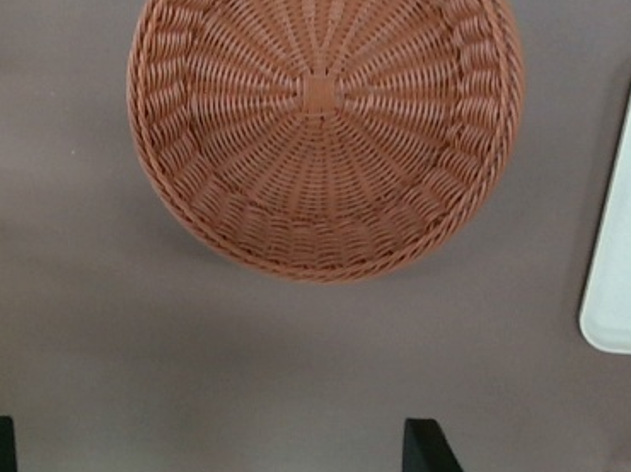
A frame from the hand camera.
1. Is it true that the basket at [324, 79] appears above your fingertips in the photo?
Yes.
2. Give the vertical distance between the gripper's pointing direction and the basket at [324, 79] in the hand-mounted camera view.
In the end effector frame, the vertical misalignment between the approach axis and the basket at [324, 79] is 10.0cm up.
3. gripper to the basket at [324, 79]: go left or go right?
In the photo, the basket at [324, 79] is found to the right of the gripper.
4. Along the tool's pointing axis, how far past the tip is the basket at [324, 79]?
Ignoring sideways offset, the basket at [324, 79] is ahead of the fingertips along the gripper's axis by 38.4cm.
